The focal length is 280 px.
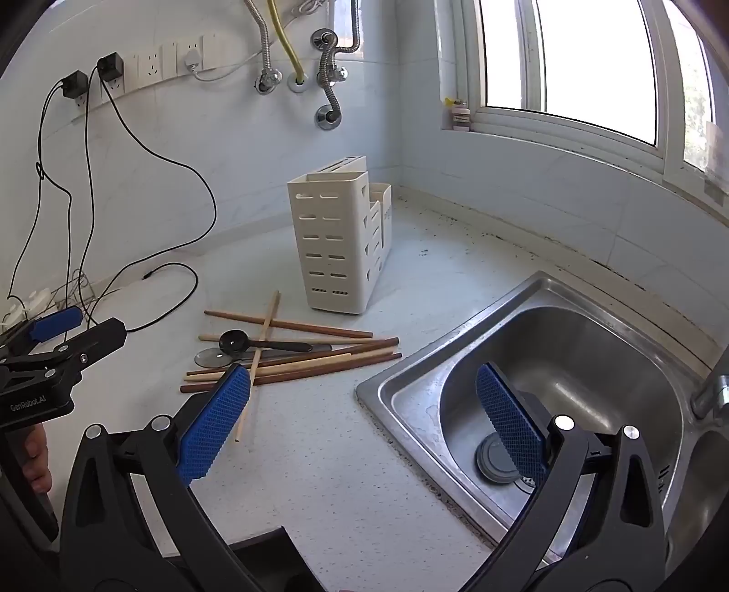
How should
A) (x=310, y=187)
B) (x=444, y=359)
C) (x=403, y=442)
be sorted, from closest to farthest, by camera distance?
1. (x=403, y=442)
2. (x=310, y=187)
3. (x=444, y=359)

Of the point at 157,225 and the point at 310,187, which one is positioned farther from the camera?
the point at 157,225

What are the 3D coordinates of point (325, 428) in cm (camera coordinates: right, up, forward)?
(-3.3, -12.5, 22.4)

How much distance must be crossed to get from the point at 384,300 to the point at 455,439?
22.4cm

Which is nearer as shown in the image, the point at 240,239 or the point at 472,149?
the point at 472,149

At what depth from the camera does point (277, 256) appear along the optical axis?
0.51 meters

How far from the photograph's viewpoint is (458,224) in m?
0.60

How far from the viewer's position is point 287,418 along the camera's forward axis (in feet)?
0.76

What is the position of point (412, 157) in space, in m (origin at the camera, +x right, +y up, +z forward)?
(0.134, 0.351, 0.694)

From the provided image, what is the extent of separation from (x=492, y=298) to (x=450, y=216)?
1.093ft

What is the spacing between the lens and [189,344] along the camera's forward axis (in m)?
0.32

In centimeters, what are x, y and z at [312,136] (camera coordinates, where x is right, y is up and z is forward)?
(-11.7, 34.9, 57.4)

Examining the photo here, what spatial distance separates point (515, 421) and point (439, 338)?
23.5cm

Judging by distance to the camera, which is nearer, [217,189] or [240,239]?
[217,189]

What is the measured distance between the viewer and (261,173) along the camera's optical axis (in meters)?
0.56

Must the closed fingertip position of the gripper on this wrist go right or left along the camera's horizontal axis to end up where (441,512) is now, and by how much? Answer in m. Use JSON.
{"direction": "right", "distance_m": 0.058}

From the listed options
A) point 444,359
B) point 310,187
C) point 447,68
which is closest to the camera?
point 310,187

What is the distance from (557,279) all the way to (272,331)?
451 mm

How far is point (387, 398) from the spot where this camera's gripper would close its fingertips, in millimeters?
144

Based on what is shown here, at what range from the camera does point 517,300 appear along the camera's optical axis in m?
0.36

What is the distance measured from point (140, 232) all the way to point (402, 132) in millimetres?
702

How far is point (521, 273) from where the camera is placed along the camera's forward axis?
0.42 metres

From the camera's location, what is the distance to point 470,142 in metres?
0.52

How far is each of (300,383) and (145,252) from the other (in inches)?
19.40

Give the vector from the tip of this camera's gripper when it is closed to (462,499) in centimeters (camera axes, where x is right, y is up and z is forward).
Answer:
(7.3, -12.2, 2.6)

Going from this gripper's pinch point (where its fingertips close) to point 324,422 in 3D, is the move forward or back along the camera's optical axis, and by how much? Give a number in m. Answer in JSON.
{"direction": "forward", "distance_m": 0.101}

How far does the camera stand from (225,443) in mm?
205
